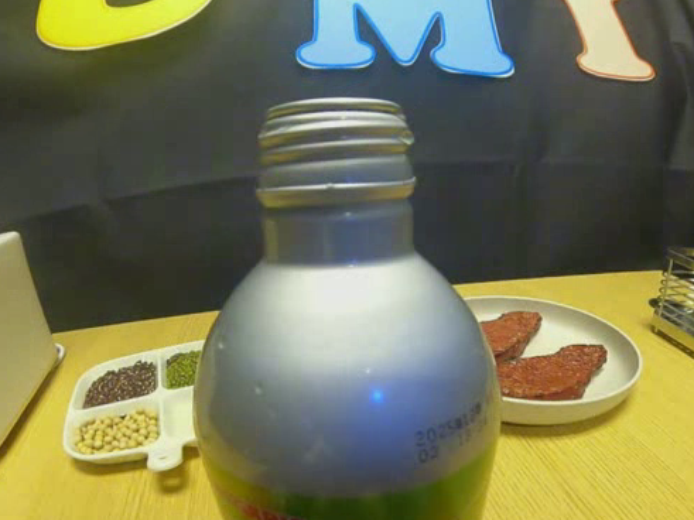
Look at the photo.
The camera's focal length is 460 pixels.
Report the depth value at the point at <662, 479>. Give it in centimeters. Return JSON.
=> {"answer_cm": 19}
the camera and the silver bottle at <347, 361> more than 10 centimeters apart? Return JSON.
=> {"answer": false}
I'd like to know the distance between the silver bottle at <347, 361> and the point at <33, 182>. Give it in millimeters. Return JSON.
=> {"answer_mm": 611}
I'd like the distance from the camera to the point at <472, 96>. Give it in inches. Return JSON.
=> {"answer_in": 25}
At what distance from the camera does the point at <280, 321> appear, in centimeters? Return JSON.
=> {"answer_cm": 8}
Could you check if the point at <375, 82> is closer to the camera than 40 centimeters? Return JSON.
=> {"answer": false}
